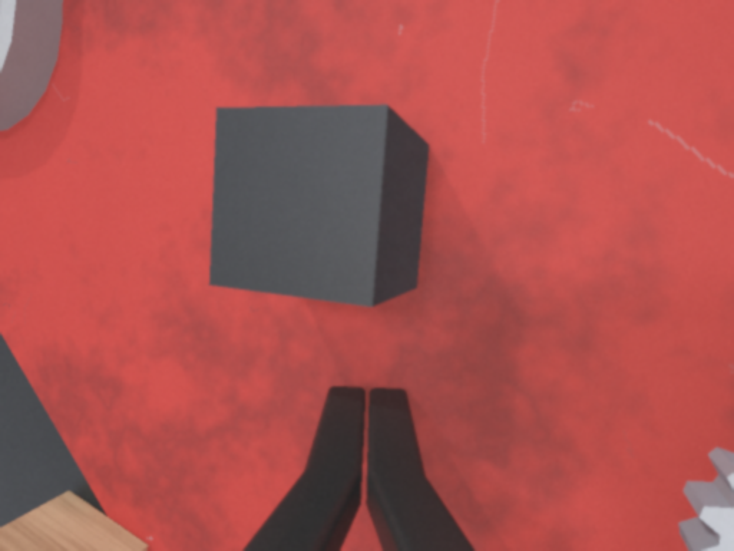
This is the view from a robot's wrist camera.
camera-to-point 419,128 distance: 11.6 centimetres
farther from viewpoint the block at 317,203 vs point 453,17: Point 453,17
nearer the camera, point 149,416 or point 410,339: Point 410,339
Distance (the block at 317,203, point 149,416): 10.9 centimetres
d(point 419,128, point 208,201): 6.7 centimetres
